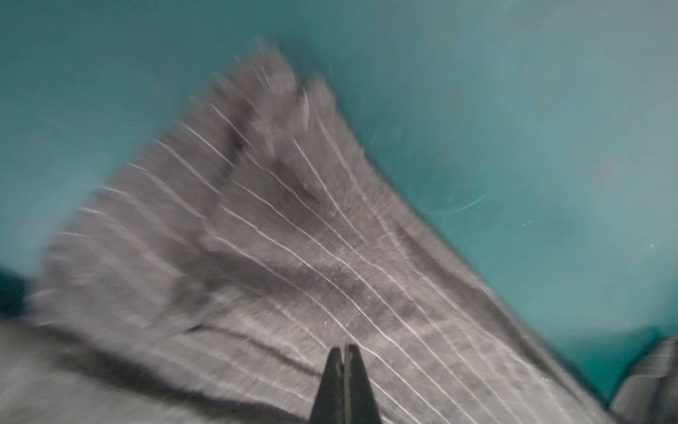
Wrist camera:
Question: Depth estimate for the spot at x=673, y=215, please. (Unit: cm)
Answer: 21.2 cm

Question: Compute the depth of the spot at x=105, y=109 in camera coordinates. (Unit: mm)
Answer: 107 mm

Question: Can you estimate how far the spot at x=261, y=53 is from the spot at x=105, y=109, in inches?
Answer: 2.4 in

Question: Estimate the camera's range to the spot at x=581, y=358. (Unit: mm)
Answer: 218 mm

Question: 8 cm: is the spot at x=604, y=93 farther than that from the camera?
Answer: yes

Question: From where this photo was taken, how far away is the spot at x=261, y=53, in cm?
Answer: 11.6 cm

